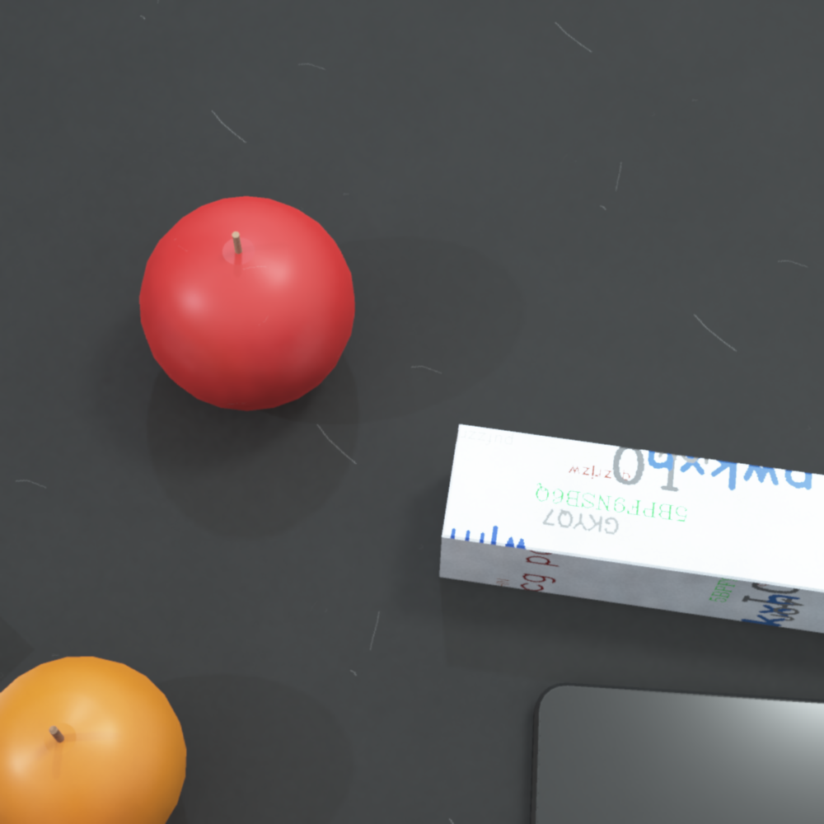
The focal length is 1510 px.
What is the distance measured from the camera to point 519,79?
2.096 ft

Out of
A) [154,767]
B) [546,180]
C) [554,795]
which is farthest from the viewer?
[546,180]

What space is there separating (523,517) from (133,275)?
0.634 feet

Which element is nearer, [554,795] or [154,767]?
[154,767]

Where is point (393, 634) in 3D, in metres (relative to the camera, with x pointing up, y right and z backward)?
(-0.078, -0.007, -0.530)

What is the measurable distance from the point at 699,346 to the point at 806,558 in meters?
0.111

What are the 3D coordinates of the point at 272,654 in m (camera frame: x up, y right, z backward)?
(-0.085, -0.049, -0.526)

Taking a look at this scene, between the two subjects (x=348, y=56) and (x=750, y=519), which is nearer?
(x=750, y=519)

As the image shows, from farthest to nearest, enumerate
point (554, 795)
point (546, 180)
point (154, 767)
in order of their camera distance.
point (546, 180), point (554, 795), point (154, 767)

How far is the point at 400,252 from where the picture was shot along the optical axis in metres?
0.600

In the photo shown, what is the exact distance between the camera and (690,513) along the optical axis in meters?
0.508

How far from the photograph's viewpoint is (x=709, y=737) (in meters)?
0.506

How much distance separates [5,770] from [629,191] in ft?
1.083

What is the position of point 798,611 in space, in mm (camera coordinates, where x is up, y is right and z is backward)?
(-68, 132, -516)

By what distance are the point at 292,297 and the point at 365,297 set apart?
7.9 centimetres

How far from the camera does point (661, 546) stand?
0.502 meters

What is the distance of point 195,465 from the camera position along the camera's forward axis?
0.558m

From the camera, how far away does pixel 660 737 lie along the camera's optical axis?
50.6 centimetres

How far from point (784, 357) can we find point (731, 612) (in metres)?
0.110

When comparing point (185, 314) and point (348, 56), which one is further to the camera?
point (348, 56)

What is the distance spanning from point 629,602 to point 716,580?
0.041 meters

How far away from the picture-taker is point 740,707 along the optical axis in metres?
0.511

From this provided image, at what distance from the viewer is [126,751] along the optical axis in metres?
0.454
